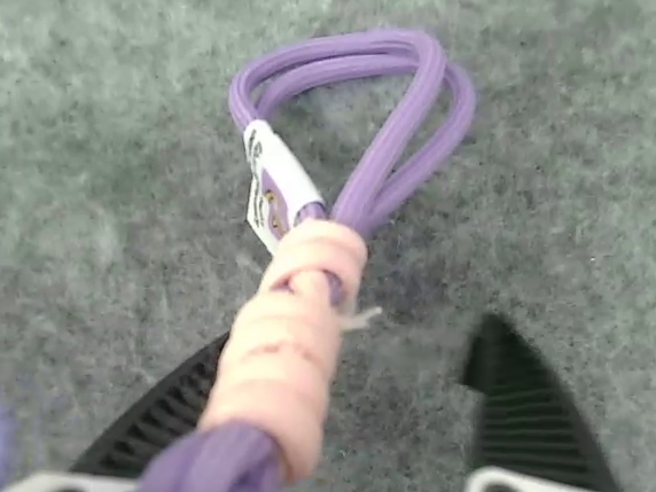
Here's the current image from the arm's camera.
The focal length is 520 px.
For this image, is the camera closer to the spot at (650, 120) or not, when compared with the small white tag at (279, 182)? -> no
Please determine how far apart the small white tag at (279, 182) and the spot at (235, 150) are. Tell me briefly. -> Best guess: 3.7cm.
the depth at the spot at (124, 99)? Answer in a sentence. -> I'd say 14.2cm.
